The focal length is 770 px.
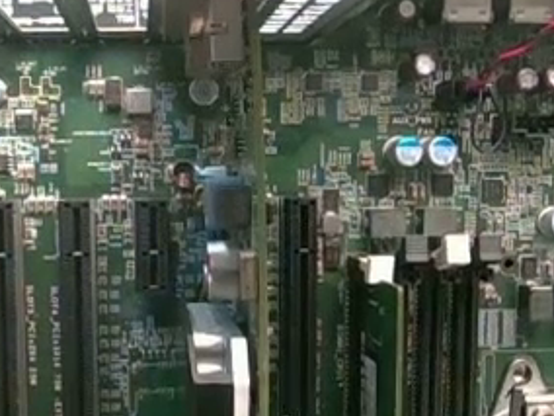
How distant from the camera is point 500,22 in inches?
8.53

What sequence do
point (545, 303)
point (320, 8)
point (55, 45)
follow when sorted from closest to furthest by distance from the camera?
point (320, 8) < point (55, 45) < point (545, 303)

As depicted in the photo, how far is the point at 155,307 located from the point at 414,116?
3.59 inches

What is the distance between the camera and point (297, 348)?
0.714 feet

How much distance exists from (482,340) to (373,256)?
0.050m

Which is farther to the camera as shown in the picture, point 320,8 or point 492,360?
point 492,360

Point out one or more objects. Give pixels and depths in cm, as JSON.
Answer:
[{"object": "motherboard", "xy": [543, 141], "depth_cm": 23.1}]

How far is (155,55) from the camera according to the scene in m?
0.211

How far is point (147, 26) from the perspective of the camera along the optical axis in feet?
0.661

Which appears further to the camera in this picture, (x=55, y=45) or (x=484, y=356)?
(x=484, y=356)

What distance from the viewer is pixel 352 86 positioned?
0.725ft

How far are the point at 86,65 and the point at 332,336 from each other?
10.3cm

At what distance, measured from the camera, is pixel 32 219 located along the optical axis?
207mm

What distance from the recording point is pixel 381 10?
8.61 inches

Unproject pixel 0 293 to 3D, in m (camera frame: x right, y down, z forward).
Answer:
(-0.076, 0.024, 0.203)

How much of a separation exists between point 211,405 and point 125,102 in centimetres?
10.4

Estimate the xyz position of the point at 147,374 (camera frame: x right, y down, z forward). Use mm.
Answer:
(-37, 47, 215)

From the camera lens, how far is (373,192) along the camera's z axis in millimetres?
223
